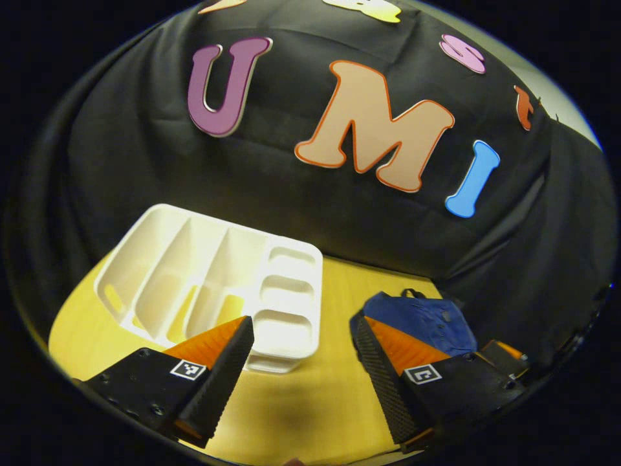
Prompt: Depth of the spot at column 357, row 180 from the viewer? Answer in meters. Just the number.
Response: 0.493

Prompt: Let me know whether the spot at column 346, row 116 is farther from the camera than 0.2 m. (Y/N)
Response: Y.

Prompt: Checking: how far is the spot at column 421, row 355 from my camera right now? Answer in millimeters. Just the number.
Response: 81

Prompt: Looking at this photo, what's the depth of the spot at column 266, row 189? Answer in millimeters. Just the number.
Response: 519

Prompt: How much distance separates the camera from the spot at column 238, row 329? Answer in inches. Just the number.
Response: 4.7

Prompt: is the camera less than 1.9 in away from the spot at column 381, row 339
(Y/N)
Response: N.

